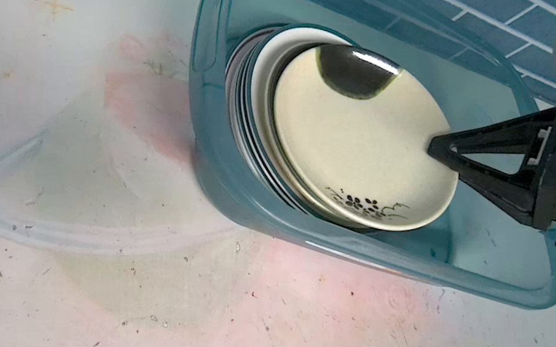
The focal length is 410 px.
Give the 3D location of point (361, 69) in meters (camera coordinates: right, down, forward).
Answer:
(0.062, -0.080, 0.369)

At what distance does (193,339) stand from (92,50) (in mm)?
226

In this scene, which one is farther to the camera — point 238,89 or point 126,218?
point 238,89

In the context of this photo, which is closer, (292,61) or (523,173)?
(523,173)

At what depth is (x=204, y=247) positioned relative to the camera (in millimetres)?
313

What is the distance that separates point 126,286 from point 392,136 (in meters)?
0.237

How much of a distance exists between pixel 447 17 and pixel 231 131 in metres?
0.431

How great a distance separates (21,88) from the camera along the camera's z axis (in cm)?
26.7

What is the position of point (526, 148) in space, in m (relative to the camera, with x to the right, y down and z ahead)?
(0.154, -0.014, 0.315)

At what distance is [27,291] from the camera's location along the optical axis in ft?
0.749

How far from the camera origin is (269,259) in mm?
345

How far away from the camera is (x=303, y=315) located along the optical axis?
346mm

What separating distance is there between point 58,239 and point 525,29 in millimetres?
624

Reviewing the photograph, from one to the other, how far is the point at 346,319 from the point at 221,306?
12.2 centimetres

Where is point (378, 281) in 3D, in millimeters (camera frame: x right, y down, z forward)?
(86, 95, 410)

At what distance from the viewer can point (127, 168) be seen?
296 mm

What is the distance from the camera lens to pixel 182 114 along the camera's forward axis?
0.342 m

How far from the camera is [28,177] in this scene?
0.250m

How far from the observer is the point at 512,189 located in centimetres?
30.2

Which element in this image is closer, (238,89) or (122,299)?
(122,299)

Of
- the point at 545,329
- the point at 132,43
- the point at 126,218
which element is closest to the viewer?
the point at 126,218

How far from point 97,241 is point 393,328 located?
0.906 feet

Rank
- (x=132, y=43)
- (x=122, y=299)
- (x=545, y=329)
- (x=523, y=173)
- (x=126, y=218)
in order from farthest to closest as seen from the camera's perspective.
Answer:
(x=545, y=329) → (x=132, y=43) → (x=523, y=173) → (x=126, y=218) → (x=122, y=299)
